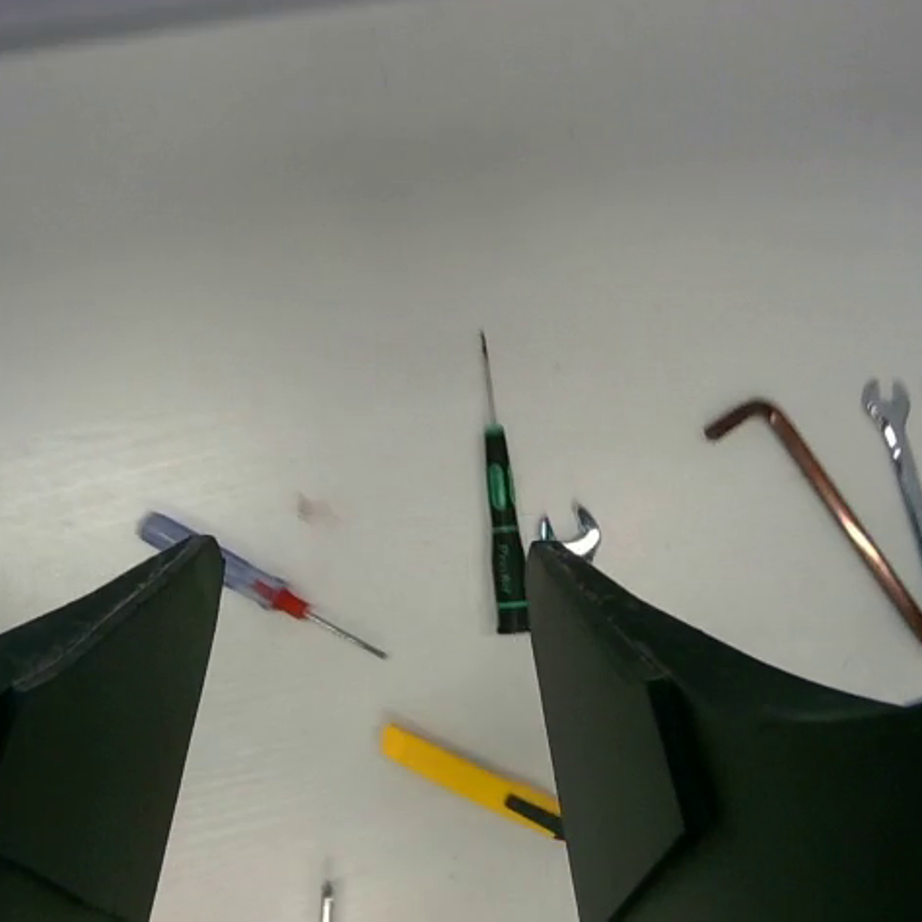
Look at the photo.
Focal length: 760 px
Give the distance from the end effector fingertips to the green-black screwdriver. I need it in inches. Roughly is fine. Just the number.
8
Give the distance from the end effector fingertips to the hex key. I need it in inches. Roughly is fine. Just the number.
12
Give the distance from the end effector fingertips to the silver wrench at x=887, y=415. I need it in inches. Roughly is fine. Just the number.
14
